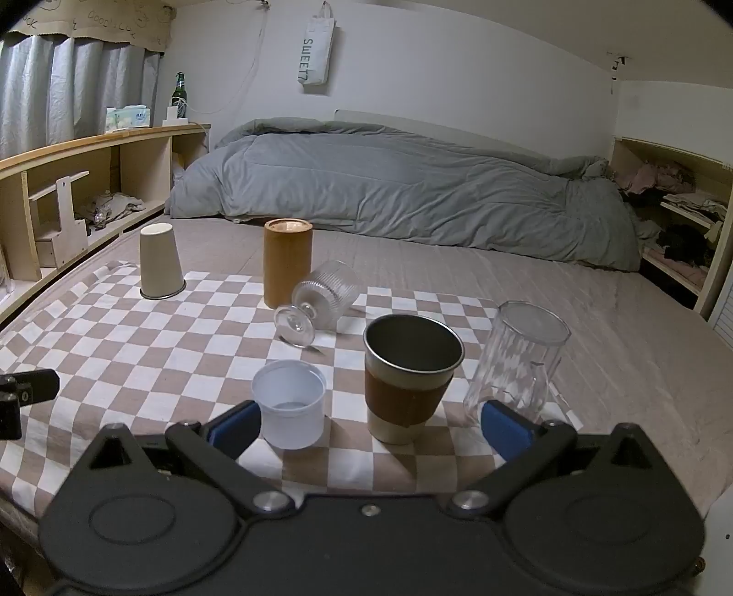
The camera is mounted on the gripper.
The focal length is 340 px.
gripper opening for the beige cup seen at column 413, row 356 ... 2.8 inches.
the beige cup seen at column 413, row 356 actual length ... 4.5 inches.
